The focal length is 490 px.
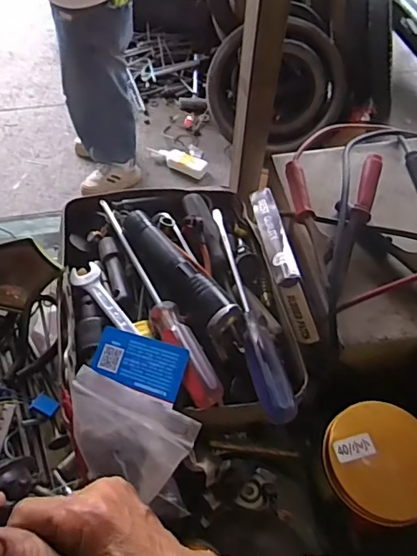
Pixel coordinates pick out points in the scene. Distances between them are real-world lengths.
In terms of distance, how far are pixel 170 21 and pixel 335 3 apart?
2.830ft

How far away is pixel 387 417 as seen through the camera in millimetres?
392

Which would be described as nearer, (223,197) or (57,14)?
(223,197)

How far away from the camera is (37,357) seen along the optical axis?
0.451m

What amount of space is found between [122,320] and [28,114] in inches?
85.50

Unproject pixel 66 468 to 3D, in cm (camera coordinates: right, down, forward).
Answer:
(-11.7, 15.7, 40.7)

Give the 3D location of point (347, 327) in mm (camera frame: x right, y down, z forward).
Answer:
(118, 42, 424)

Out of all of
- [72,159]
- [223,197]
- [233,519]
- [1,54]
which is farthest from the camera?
[1,54]

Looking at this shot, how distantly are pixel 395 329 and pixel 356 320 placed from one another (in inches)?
1.28

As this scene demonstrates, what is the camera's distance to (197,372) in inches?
14.97

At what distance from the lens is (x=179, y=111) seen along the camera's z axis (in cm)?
234.3

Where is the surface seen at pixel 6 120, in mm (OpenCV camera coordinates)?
(-960, -749, 2253)

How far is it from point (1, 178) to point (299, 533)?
6.499 ft

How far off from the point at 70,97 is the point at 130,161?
1.337 ft

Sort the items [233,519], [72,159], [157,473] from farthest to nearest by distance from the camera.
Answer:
[72,159], [233,519], [157,473]

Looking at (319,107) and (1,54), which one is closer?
(319,107)

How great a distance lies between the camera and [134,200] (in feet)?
1.682

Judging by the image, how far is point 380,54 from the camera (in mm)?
2195

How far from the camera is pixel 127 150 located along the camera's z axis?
185.6 cm

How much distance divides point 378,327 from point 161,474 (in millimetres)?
218

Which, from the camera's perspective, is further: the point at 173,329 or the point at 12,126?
the point at 12,126

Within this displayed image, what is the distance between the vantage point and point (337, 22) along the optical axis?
2.196 metres

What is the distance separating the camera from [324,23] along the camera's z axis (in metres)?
2.218
